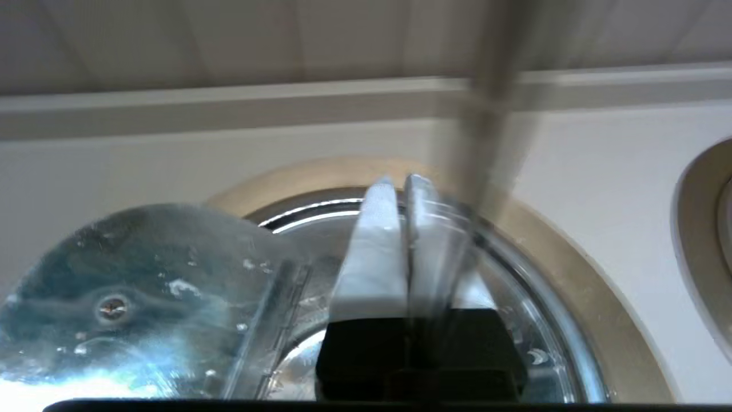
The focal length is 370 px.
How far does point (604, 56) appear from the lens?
0.295 metres

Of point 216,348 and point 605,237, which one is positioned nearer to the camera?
point 216,348

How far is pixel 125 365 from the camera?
0.132 metres

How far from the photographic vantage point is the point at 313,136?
0.289 meters

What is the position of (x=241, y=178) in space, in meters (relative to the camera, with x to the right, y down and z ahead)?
(-0.089, -0.023, 0.264)

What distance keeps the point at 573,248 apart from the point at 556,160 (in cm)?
7.9

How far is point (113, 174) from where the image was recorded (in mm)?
264

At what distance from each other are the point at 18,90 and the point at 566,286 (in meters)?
0.402

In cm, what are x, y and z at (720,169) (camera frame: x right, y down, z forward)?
(26.0, -3.0, 26.9)

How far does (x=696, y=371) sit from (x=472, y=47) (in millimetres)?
243

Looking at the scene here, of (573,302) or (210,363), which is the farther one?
(573,302)

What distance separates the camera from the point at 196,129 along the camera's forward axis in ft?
0.943

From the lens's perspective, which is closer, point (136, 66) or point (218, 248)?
point (218, 248)

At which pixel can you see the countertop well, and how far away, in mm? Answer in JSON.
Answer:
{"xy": [577, 297], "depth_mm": 208}

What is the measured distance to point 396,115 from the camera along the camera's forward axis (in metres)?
0.295

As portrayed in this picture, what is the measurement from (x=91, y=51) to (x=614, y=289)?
37.3 cm

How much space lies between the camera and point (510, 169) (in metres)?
0.270

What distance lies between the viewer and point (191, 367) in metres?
0.139
